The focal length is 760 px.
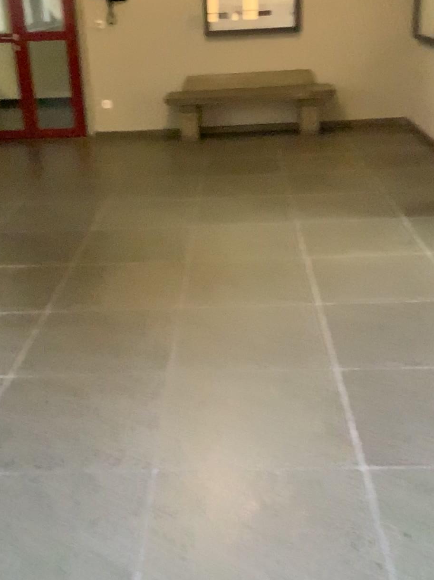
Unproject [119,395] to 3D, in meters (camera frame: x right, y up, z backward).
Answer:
(-0.39, -0.42, -3.03)

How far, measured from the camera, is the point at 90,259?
175 inches

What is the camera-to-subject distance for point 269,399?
2953 mm

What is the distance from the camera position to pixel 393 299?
375cm

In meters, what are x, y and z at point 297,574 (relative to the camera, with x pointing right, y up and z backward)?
(0.22, -0.77, -2.10)

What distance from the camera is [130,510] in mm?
2382

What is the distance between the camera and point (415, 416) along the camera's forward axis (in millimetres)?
2791

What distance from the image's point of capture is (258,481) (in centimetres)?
249

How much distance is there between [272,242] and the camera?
4612 mm

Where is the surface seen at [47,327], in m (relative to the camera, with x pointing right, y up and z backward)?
(-0.81, -0.18, -3.62)

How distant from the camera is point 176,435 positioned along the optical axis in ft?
9.06

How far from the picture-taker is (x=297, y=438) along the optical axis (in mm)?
2701
